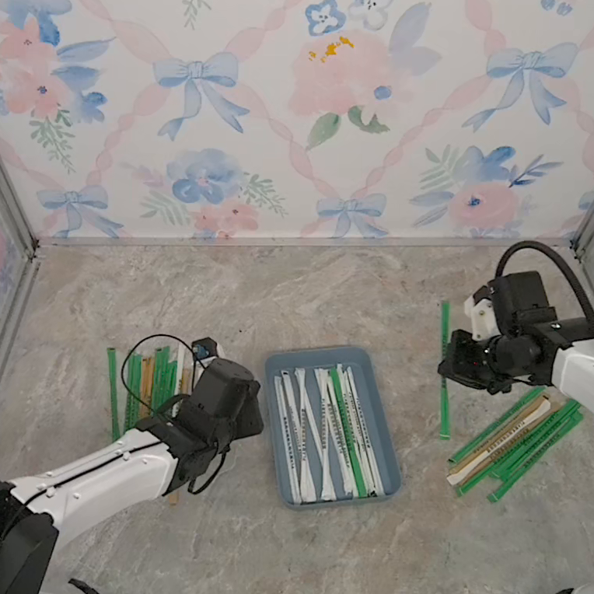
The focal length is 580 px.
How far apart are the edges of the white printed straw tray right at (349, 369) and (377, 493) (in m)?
0.22
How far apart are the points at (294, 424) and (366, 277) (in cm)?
36.6
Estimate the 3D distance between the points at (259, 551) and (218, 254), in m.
0.60
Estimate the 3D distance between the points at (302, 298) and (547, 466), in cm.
51.5
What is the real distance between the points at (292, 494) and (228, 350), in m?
0.29
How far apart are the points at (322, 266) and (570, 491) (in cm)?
59.5
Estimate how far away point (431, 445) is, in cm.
95.2
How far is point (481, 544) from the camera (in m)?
0.85
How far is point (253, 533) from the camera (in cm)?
85.9
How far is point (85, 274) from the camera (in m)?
1.18
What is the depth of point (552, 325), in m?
0.66
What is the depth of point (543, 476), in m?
0.92
